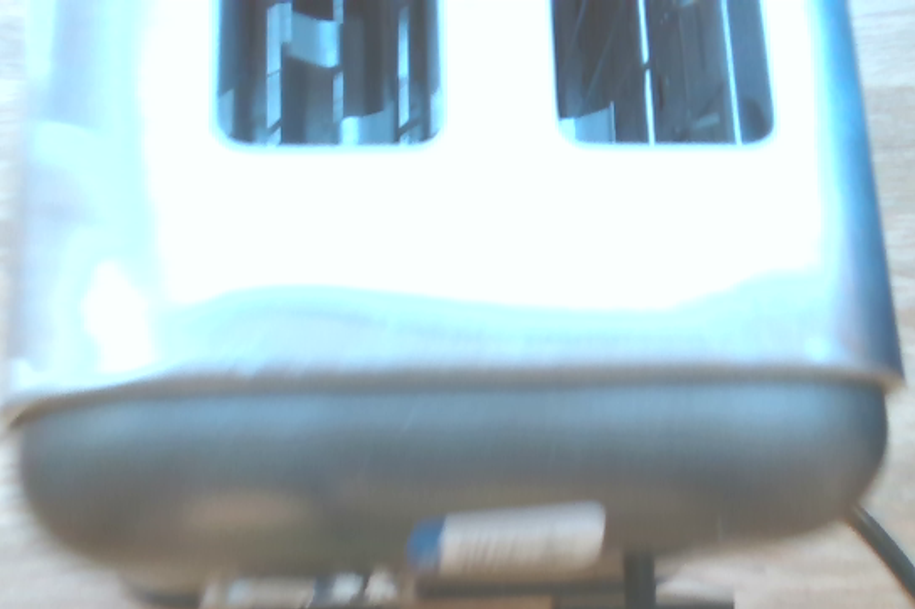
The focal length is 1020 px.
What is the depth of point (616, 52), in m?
0.25
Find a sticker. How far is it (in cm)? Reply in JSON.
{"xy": [522, 540], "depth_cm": 16.3}
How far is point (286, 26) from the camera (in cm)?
25.4
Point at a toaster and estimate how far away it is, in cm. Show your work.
Location: (448, 463)
Edge pixels: (10, 345), (897, 345)
Size in pixels = 897 - 10 = 887 px
Physical size ≈ 14.2 cm
Depth = focal length · physical size / size in pixels = 1020 · 14.2 / 887 = 16.3 cm
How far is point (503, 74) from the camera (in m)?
0.17
